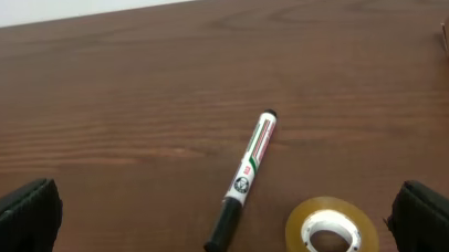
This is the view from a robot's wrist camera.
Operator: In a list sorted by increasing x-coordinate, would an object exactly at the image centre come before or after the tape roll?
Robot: before
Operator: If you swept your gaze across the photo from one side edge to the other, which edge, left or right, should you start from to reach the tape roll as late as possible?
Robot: left
